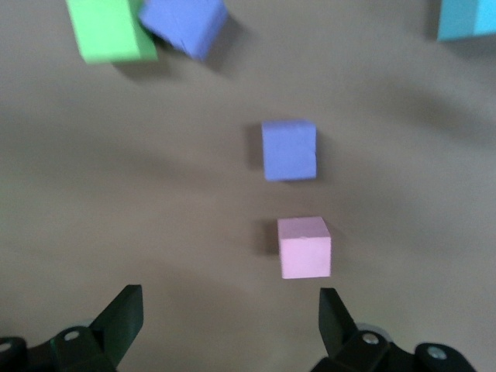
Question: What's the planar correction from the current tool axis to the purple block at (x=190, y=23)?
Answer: left by 49 millimeters and up by 214 millimeters

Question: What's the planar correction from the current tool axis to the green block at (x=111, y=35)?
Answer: left by 130 millimeters and up by 204 millimeters

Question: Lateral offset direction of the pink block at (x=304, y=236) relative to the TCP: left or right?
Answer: right

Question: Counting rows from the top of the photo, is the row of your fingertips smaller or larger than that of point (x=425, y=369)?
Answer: smaller

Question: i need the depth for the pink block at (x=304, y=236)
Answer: 371 millimeters

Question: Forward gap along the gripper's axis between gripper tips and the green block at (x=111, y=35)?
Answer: 153 millimeters

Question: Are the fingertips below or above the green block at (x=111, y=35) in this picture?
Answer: below

